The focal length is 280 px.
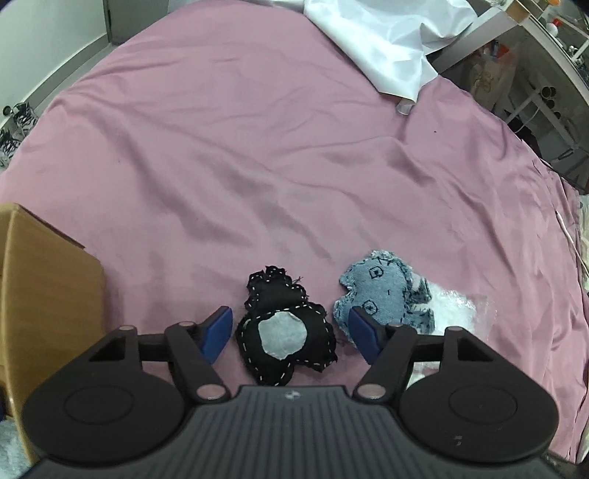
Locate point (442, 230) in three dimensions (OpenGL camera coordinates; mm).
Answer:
(135, 13, -219)

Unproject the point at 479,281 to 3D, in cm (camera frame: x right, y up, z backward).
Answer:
(16.8, -3.2, -20.3)

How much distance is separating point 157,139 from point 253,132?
0.080 meters

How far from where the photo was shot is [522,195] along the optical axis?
288mm

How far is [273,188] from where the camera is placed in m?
0.197

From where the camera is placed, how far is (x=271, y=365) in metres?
0.144

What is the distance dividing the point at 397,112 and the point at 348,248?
19.4 cm

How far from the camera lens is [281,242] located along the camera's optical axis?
18.4 centimetres

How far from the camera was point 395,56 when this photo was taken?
0.322 metres

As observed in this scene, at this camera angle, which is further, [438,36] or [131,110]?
[438,36]

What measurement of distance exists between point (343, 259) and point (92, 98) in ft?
0.943

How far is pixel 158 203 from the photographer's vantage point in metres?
0.175

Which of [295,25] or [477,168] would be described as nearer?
[477,168]

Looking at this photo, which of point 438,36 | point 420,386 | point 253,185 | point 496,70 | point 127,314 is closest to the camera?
point 420,386

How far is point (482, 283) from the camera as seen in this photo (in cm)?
20.4

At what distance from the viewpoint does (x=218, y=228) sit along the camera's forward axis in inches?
7.01

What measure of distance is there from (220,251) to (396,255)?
0.423 ft

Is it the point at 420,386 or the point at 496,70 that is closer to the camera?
the point at 420,386

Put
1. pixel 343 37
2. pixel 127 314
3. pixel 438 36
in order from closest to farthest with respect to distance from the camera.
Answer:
pixel 127 314
pixel 343 37
pixel 438 36

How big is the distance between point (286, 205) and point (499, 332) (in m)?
0.217

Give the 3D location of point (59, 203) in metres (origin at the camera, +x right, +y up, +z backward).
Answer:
(-0.183, 0.033, -0.156)

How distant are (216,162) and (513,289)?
298mm

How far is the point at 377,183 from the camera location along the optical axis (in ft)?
0.733
